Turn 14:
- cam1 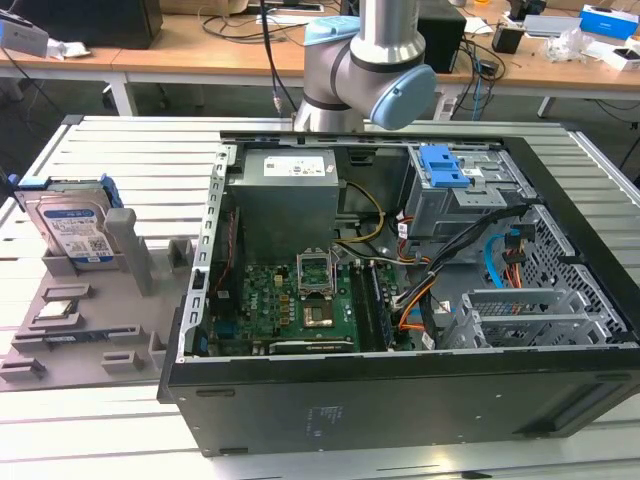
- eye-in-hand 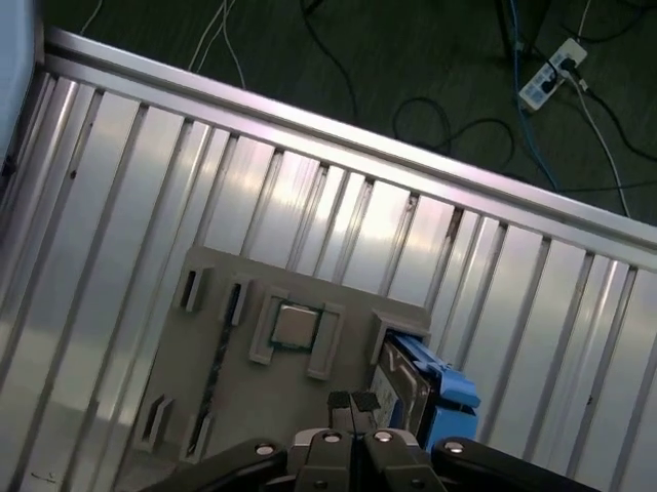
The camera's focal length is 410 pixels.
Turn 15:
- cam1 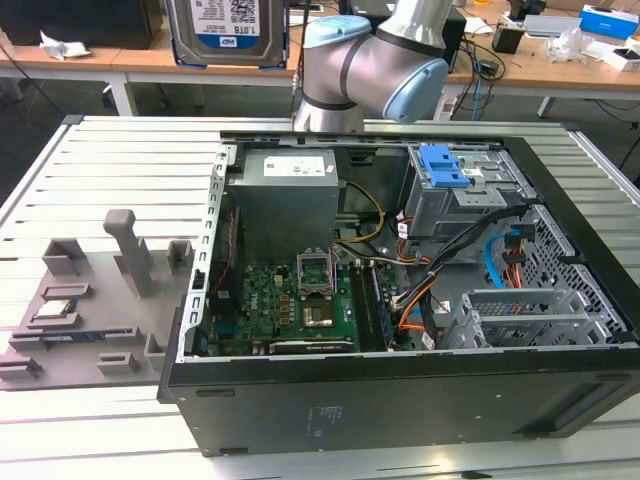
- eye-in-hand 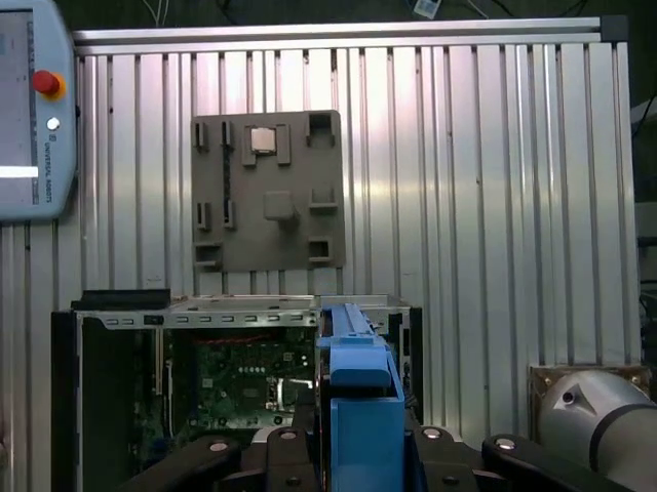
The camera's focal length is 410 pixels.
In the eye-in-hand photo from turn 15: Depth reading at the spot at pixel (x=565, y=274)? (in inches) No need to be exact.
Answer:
I'd say 22 in.
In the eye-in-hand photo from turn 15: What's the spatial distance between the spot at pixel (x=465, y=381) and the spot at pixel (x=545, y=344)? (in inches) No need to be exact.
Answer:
It's about 5 in.
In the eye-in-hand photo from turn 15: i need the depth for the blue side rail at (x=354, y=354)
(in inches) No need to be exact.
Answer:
It's about 5 in away.
